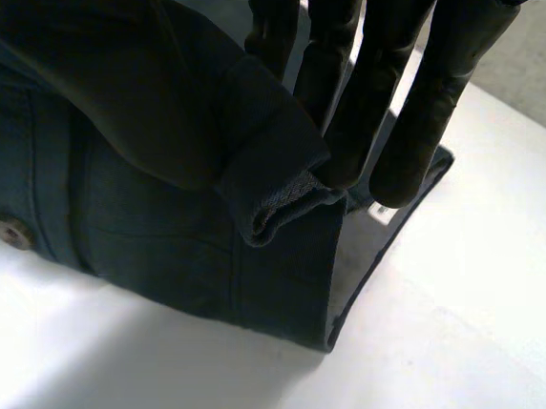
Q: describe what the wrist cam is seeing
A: Black robot fingers are over a dark piece of fabric, possibly a garment, with a folded-up edge and a round metallic-looking button, lying on a white surface.
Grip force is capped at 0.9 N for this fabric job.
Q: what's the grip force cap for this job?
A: 0.9 N
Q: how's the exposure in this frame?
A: The white surface is very bright and partly washed out, while the gripper and fabric are dark.
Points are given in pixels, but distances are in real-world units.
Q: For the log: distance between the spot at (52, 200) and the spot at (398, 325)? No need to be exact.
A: 18 centimeters
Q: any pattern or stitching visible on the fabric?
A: It's plain dark fabric with stitched seam lines and no printed pattern.
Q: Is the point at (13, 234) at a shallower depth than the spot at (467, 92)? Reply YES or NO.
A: YES
